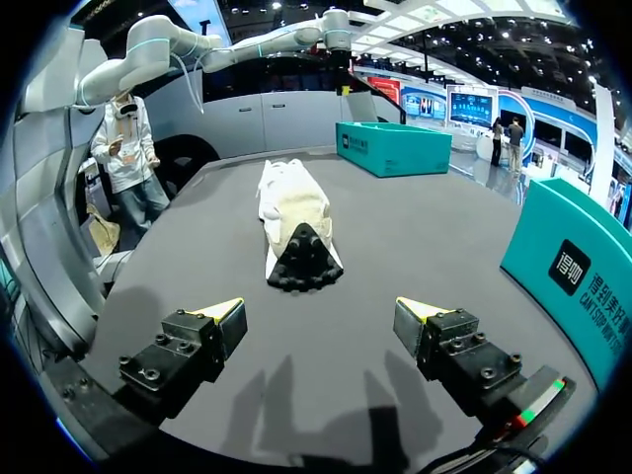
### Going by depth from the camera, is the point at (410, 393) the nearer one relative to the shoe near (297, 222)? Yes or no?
yes

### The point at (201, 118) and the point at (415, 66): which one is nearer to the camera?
The point at (201, 118), it seems.

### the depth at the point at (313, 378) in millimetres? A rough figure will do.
It's roughly 141mm from the lens.

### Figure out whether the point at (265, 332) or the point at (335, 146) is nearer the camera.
Going with the point at (265, 332).

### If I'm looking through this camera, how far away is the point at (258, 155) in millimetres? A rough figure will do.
967mm or so.

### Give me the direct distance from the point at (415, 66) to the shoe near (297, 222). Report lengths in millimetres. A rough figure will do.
Estimated: 6560mm.

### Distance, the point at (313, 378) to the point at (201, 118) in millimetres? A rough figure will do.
2796mm

